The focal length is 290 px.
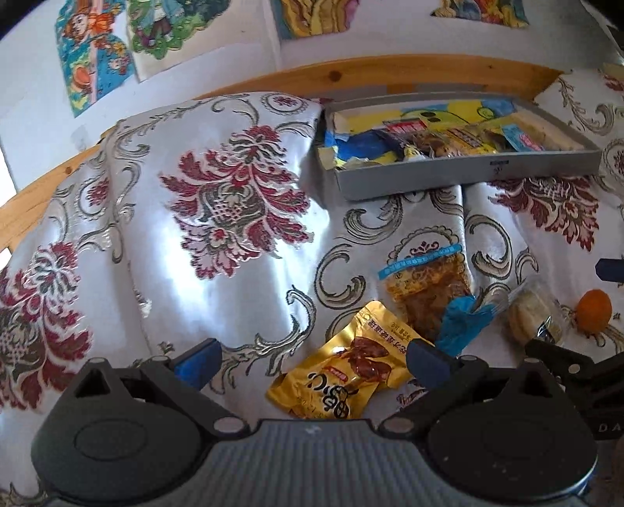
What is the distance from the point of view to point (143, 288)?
180 mm

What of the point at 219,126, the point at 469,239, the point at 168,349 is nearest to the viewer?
the point at 168,349

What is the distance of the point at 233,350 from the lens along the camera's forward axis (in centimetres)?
19.0

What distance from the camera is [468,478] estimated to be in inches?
1.51

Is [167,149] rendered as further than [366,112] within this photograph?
No

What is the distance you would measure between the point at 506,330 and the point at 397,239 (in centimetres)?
12.6

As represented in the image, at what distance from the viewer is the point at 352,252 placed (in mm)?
262

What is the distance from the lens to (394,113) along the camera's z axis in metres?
0.405

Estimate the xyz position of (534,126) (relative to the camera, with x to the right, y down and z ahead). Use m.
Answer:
(0.295, -0.193, 0.267)

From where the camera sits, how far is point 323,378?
17.2cm

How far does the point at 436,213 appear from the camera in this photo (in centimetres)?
24.9

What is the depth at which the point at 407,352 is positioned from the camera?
131 mm

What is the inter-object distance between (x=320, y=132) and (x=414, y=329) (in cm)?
27.3

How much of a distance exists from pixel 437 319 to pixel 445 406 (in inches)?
5.11

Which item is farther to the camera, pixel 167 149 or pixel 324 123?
pixel 324 123

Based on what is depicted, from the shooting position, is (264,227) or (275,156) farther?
(275,156)

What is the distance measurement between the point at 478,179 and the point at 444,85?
267 millimetres

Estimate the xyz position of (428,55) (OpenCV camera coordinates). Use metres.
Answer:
(0.188, -0.357, 0.354)

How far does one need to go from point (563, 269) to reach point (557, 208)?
0.208 feet

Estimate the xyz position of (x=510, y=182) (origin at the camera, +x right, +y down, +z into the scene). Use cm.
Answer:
(20.8, -9.4, 24.5)

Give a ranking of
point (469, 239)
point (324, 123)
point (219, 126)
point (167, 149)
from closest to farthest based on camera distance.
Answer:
point (469, 239), point (167, 149), point (219, 126), point (324, 123)

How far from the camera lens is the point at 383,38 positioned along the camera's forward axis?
39.0cm

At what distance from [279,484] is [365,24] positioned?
597 mm
